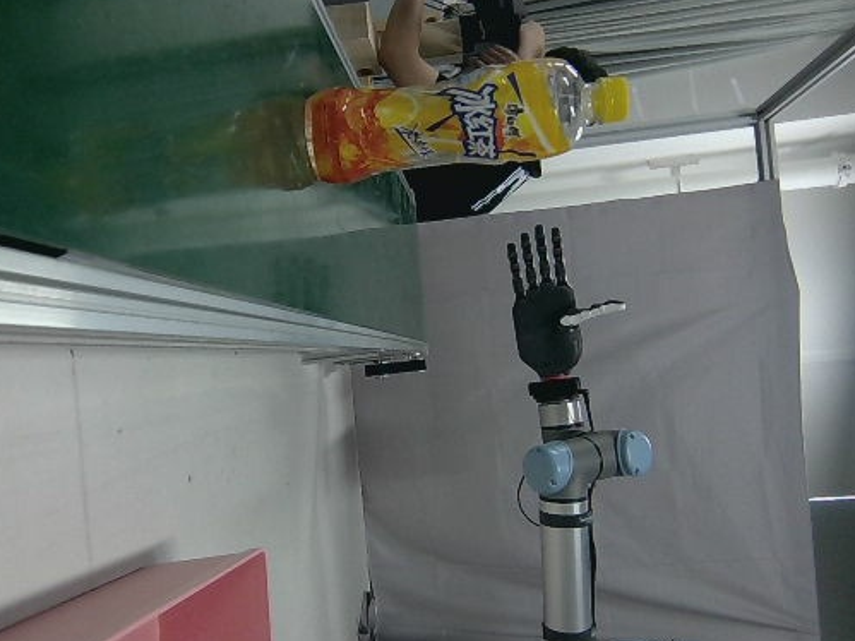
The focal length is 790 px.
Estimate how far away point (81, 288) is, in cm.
22.1
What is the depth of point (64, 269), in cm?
21.0
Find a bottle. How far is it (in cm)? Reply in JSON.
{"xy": [518, 112], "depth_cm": 51.4}
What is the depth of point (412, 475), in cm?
173.4
